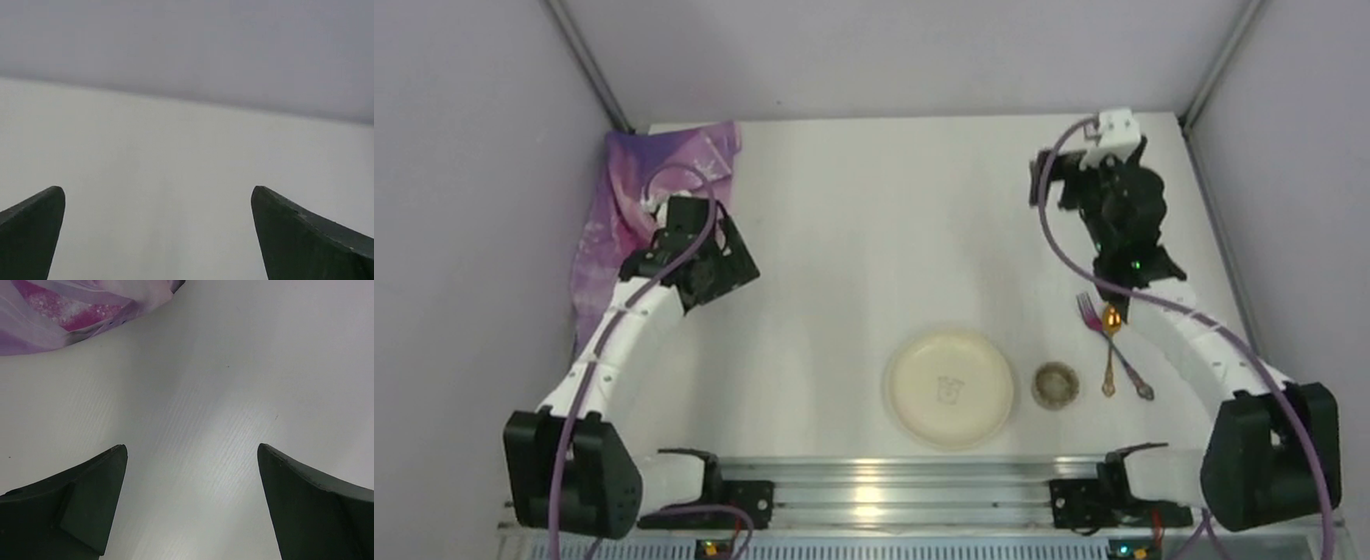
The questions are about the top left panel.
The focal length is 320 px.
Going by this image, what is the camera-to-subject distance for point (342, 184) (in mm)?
457

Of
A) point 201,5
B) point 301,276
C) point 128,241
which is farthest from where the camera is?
point 201,5

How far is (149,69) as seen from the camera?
52.2 cm

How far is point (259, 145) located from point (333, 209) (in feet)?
0.43

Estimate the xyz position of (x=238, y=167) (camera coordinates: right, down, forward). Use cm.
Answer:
(7.4, 4.0, 45.8)

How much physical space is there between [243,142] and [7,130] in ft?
1.18

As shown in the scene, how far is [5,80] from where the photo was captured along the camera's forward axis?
1.730 feet

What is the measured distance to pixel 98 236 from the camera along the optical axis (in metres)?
0.37

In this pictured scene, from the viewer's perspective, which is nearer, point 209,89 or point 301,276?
point 301,276

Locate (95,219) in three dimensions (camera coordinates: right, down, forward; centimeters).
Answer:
(-11.5, 10.1, 38.7)

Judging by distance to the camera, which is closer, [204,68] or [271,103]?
[204,68]

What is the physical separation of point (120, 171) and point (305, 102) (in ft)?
1.06

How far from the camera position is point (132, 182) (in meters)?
0.43

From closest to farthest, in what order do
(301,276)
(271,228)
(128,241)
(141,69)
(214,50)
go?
(301,276), (271,228), (128,241), (214,50), (141,69)

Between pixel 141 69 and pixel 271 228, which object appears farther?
pixel 141 69

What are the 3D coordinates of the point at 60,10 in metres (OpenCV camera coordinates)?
(-0.185, -0.190, 0.454)

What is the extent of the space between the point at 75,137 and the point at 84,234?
155 mm

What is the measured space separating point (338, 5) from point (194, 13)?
0.590 feet

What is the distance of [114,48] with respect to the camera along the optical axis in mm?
497

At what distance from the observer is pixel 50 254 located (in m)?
0.13

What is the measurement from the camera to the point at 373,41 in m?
0.44

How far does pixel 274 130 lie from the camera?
1.665ft

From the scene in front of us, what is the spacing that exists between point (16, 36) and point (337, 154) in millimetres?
539
